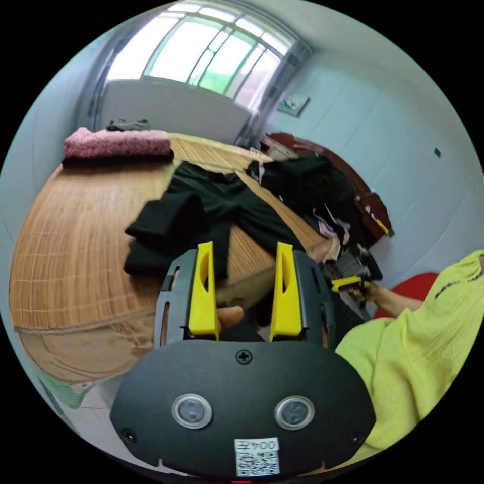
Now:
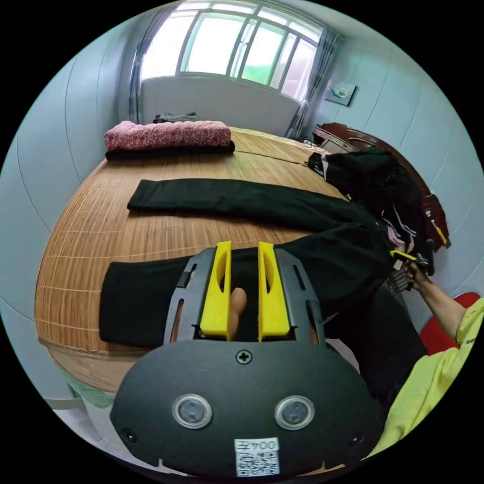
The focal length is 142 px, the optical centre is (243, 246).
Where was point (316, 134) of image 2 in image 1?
[263, 143]
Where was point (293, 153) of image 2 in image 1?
[234, 160]
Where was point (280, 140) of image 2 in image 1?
[225, 148]
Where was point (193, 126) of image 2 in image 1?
[139, 137]
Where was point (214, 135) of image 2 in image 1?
[156, 146]
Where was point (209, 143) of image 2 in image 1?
[150, 153]
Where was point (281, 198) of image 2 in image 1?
[204, 201]
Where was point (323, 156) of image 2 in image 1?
[261, 162]
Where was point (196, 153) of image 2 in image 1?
[139, 161]
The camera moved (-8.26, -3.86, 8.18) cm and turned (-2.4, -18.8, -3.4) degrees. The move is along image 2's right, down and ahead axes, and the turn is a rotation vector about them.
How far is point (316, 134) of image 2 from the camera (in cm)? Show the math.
Same point in image 1: (263, 143)
Lens distortion: too large to triangulate
Depth ≈ 168.4 cm
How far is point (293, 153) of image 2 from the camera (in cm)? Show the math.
Same point in image 1: (234, 160)
Lens distortion: too large to triangulate
Depth ≈ 101.0 cm
